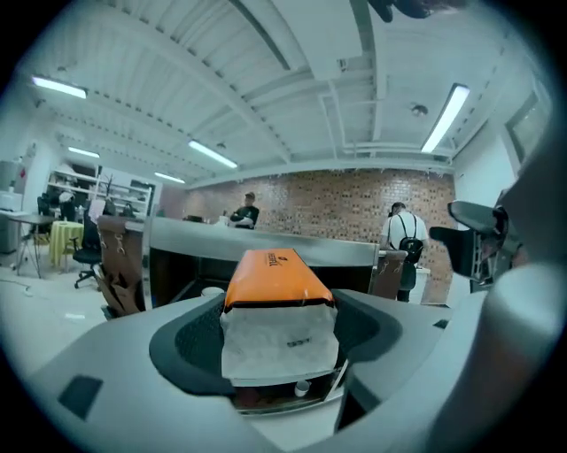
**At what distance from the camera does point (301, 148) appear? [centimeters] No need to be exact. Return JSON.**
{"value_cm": 269}

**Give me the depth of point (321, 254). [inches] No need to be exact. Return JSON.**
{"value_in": 15}

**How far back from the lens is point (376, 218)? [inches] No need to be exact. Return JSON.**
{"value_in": 83}

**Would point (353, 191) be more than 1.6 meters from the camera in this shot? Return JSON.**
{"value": true}

